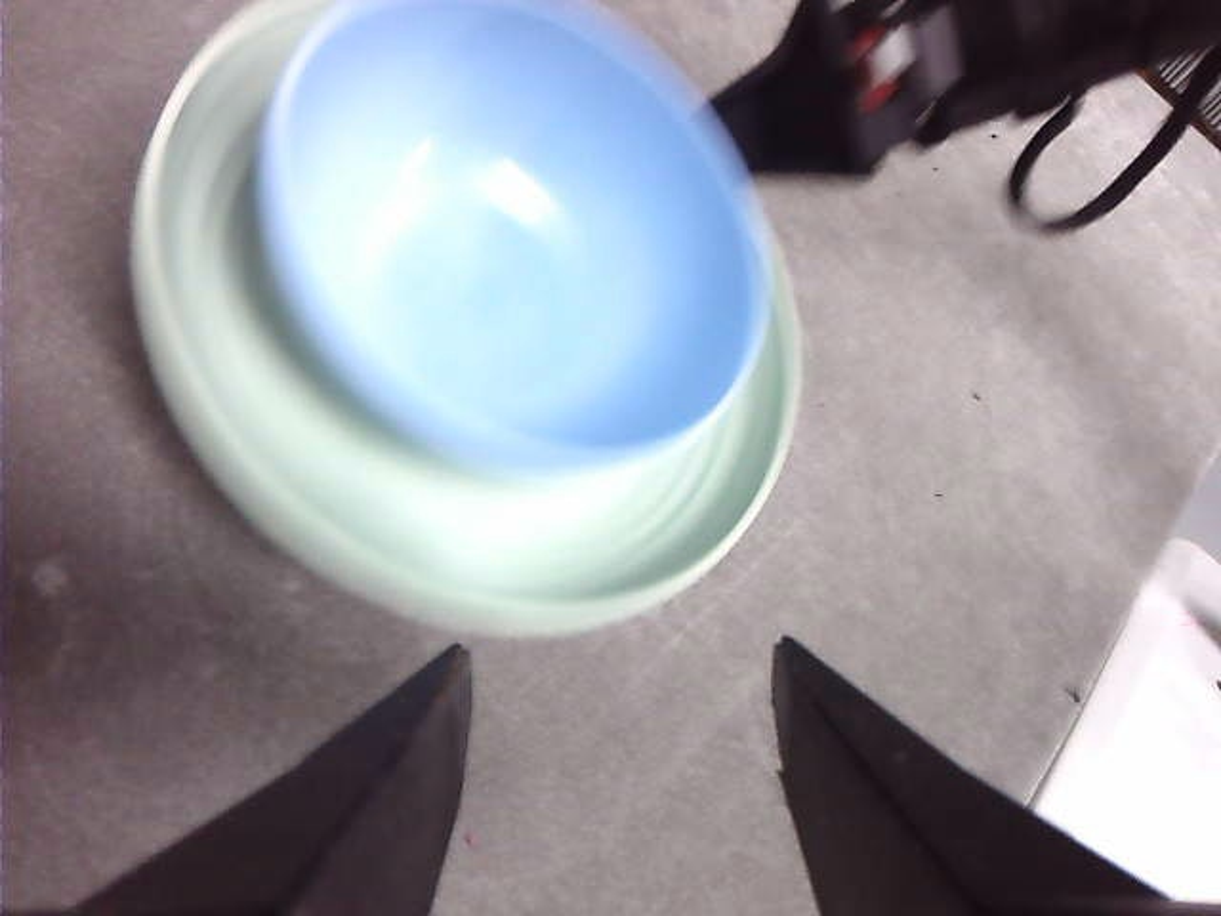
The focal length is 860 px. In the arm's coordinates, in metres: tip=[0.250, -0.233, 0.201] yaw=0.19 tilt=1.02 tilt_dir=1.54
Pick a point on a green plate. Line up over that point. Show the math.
Green plate: at (630, 544)
Spot straight below the gripper: (437, 887)
Error right in the image ≈ 0.050 m
Error up in the image ≈ 0.108 m
Image right, in the arm's axes = (cos(yaw), sin(yaw)) = (cos(0.19), sin(0.19)) = (0.982, 0.189)
Image up, in the arm's axes = (-sin(yaw), cos(yaw)) = (-0.189, 0.982)
Move = error right × image right + error up × image up = 0.050 × (0.982, 0.189) + 0.108 × (-0.189, 0.982) = (0.029, 0.116) m
New position = tip + move = (0.250, -0.233) + (0.029, 0.116) = (0.279, -0.117) m
Length of the move = √(0.029² + 0.116²) = 0.120 m
Lined up before moving (within 0.02 m)? 0.120 ≥ 0.02, so no
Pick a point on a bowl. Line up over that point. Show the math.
Bowl: at (516, 247)
Spot straight below the gripper: (437, 887)
Error right in the image ≈ -0.009 m (measured parallel to the ground, though from here the point appears right of the landing spot)
Error up in the image ≈ 0.183 m
Image right, in the arm's axes = (cos(yaw), sin(yaw)) = (cos(0.19), sin(0.19)) = (0.982, 0.189)
Image up, in the arm's axes = (-sin(yaw), cos(yaw)) = (-0.189, 0.982)
Move = error right × image right + error up × image up = -0.009 × (0.982, 0.189) + 0.183 × (-0.189, 0.982) = (-0.043, 0.178) m
New position = tip + move = (0.250, -0.233) + (-0.043, 0.178) = (0.207, -0.055) m
Length of the move = √((-0.043)² + 0.178²) = 0.183 m
Lined up before moving (within 0.02 m)? 0.183 ≥ 0.02, so no
